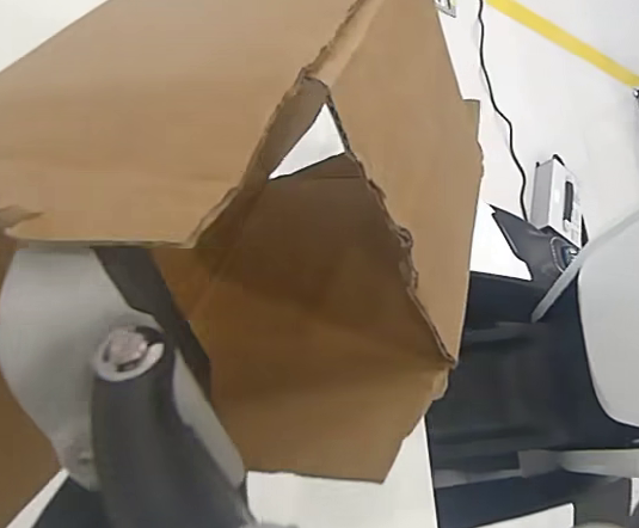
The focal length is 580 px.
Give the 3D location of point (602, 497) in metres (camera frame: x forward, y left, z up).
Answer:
(0.778, -0.396, -0.335)

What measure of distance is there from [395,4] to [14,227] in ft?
0.302

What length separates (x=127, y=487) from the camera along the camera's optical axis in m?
0.073

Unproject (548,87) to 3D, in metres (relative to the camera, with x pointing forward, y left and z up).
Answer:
(1.727, -0.739, 0.572)

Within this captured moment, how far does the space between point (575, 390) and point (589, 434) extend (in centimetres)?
5.4

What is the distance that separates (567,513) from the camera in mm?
728

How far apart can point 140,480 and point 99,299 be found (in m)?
0.027

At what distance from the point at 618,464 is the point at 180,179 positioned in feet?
2.118

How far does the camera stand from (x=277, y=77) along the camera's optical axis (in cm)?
10.8

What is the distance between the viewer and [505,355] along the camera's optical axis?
763 millimetres

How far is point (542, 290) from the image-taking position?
0.816 metres

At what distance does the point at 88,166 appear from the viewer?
0.309 ft

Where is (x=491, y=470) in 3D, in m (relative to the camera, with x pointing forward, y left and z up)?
(0.743, -0.222, -0.270)

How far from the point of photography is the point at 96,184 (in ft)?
0.298

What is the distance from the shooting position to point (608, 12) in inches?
85.80

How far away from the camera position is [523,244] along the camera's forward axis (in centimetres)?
86.0
